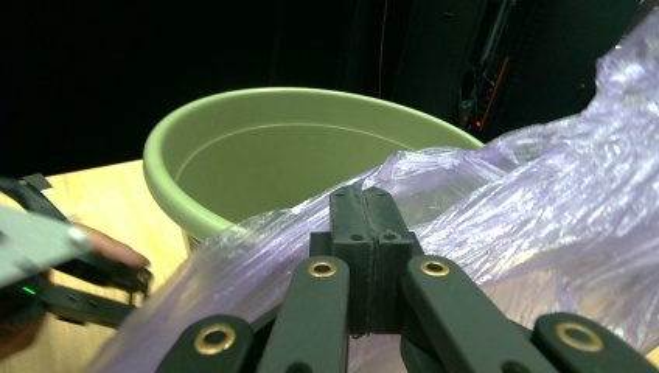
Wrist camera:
I need to know which is nearer the camera, point (348, 90) or point (400, 272).
=> point (400, 272)
Which object, point (334, 58) or point (187, 146), has more distance to the camera?
=> point (334, 58)
depth from camera for point (264, 193)
Answer in inches.
=> about 11.8 inches
